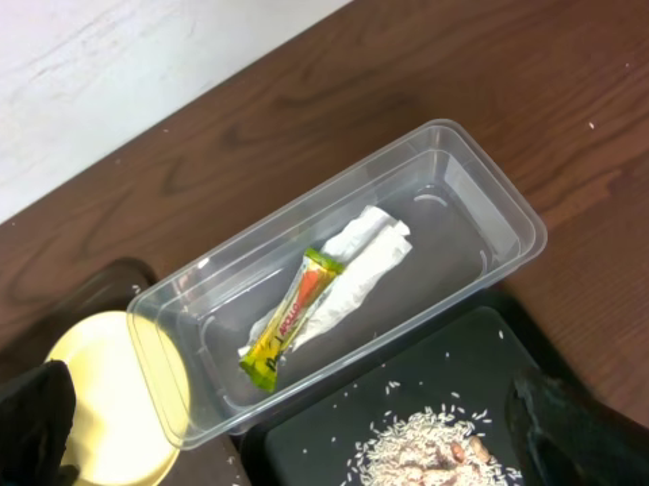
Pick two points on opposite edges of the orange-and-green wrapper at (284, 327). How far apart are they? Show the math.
True size: about 13.4 cm
Edge pixels: (253, 382), (325, 256)
Size in pixels = sqrt((325 - 253)^2 + (382 - 256)^2) = 145 px
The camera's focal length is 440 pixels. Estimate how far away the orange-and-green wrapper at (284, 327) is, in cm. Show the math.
Depth = focal length * true size / size in pixels = 440 * 13.4 / 145 = 40.7 cm
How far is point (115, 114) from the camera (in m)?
0.519
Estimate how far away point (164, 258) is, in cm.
50.0
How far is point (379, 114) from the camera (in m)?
0.483
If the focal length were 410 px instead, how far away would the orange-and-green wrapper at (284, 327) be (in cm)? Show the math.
Depth = focal length * true size / size in pixels = 410 * 13.4 / 145 = 37.9 cm
